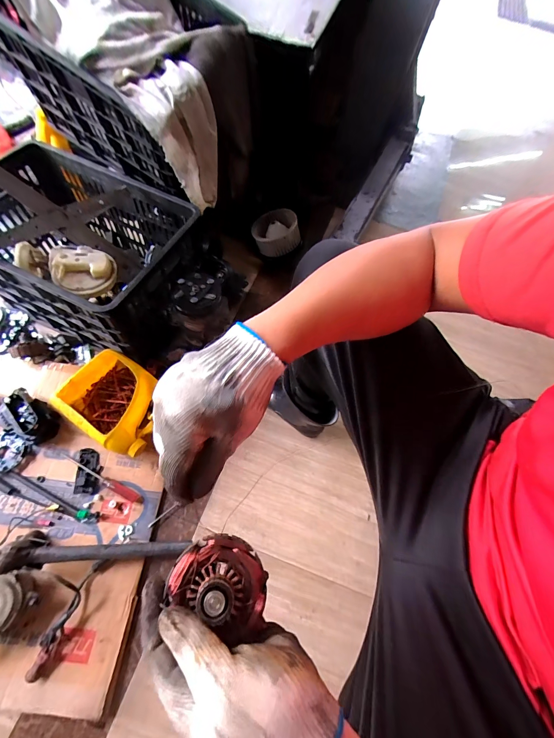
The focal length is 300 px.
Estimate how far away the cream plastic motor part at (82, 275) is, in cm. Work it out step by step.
Edges: (49, 272), (117, 272)
Real size across the view ~ 14.0 cm
Apparent size = 117 - 49 = 68 px
Depth = focal length * real size / apparent size = 300 * 14.0 / 68 = 61.8 cm
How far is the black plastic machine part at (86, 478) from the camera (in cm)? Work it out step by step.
Edges: (91, 448), (86, 494)
Real size across the view ~ 10.4 cm
Apparent size = sqrt((91 - 86)**2 + (494 - 448)**2) = 46 px
Depth = focal length * real size / apparent size = 300 * 10.4 / 46 = 67.8 cm
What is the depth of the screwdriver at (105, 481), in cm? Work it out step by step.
Edges: (61, 454), (143, 500)
Real size across the view ~ 21.0 cm
Apparent size = sqrt((143 - 61)**2 + (500 - 454)**2) = 94 px
Depth = focal length * real size / apparent size = 300 * 21.0 / 94 = 67.0 cm
